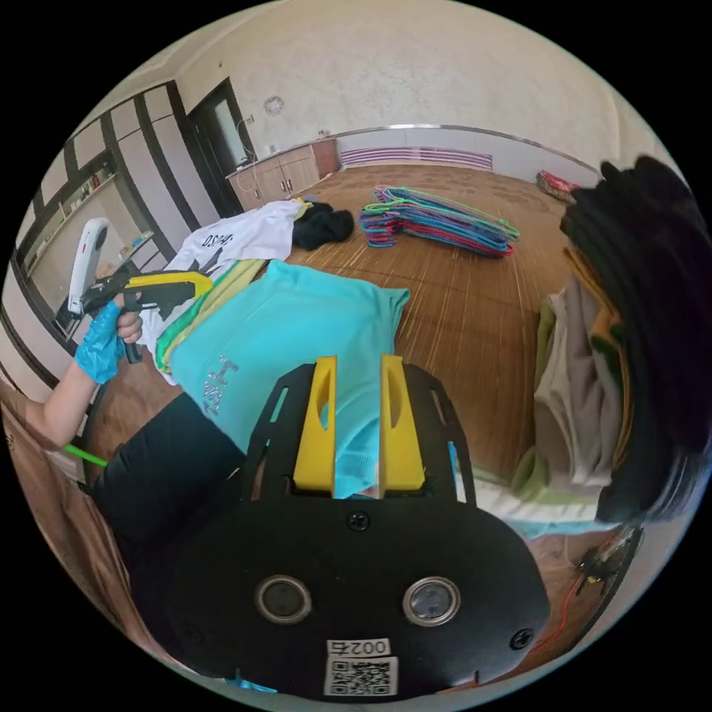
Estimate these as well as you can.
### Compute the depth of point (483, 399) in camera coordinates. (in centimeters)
roughly 26.5 centimeters

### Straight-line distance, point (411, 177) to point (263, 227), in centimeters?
roughly 113.6 centimeters

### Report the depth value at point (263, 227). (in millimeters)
roughly 537 millimeters

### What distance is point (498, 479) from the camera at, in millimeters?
roughly 207 millimeters

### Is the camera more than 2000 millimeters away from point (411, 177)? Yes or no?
no

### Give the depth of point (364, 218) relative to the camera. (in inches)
roughly 17.8 inches

